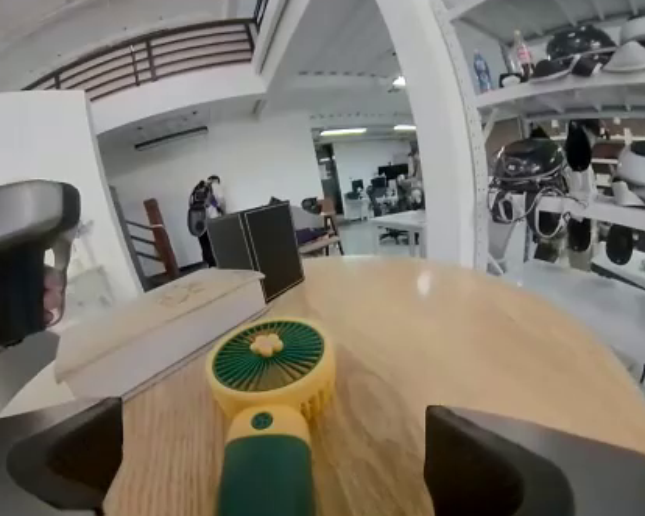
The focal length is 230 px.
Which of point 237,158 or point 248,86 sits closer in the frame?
point 248,86

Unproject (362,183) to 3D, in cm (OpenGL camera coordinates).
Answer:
(95.7, 175.5, -569.5)

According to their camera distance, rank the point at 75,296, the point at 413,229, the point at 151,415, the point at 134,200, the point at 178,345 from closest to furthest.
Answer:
the point at 151,415 < the point at 178,345 < the point at 75,296 < the point at 413,229 < the point at 134,200

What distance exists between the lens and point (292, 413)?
91 mm

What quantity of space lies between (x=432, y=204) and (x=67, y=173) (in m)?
2.275

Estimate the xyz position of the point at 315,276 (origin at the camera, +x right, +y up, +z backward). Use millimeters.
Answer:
(-10, -28, -358)

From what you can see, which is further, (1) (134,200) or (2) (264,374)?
(1) (134,200)

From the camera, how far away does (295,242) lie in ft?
1.075

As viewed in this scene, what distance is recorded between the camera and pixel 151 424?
10.8 centimetres

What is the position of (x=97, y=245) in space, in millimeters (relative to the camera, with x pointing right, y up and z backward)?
(-1537, 147, -1194)

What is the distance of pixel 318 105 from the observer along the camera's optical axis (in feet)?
13.972

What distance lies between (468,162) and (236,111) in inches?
152.51

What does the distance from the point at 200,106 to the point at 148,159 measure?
4.811ft

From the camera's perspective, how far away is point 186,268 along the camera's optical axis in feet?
12.452

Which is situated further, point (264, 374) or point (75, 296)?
point (75, 296)

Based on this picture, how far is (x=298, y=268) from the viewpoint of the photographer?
335 millimetres

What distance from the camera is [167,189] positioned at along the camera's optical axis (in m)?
3.452

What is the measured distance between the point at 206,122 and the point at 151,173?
127.8 cm

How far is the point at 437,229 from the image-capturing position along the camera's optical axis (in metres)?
1.208

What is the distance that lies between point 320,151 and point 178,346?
18.826 ft

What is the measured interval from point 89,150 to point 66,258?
73.74 inches

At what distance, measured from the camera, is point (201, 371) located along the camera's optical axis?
0.165 m

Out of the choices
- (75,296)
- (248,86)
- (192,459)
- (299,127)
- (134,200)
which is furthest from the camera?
(299,127)
